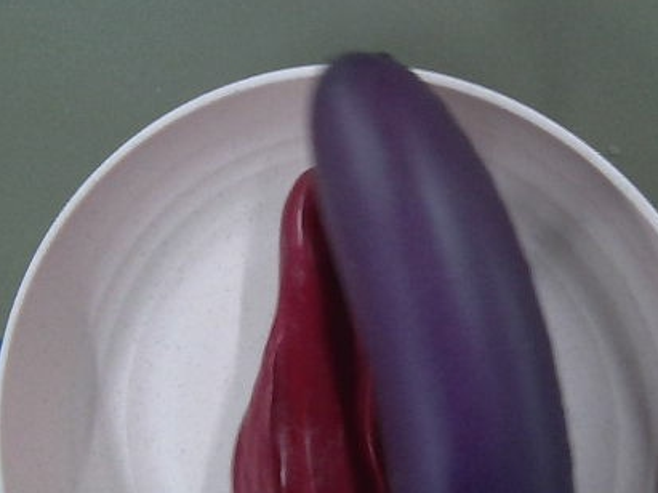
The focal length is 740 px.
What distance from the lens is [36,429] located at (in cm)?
22.2

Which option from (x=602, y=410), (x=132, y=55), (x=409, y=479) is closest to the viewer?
(x=409, y=479)

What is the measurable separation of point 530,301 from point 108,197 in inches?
4.64

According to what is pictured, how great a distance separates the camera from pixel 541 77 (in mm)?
202

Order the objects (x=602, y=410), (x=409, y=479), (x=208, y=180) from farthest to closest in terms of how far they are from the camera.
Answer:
1. (x=208, y=180)
2. (x=602, y=410)
3. (x=409, y=479)

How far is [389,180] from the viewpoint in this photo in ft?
0.57

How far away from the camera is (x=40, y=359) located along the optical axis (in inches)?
8.67

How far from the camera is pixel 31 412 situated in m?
0.22

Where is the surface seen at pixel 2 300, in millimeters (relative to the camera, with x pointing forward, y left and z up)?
(252, 107, -18)

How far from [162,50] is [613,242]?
0.478 ft

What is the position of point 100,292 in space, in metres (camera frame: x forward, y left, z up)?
(0.223, 0.067, -0.013)

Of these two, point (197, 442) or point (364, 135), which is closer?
point (364, 135)

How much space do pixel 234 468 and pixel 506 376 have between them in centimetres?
8.6

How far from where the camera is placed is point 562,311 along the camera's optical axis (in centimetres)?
19.4

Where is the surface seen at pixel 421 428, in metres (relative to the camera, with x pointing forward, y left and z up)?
(0.165, -0.021, -0.041)

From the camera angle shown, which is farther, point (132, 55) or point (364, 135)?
point (132, 55)

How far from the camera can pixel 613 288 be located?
18.5 cm

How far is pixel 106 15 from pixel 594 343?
0.18 m

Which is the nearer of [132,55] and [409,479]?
[409,479]

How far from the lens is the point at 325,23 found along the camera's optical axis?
0.719ft

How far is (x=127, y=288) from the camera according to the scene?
224mm

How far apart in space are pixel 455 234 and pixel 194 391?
0.327ft

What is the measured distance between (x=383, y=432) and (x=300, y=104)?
8.7cm
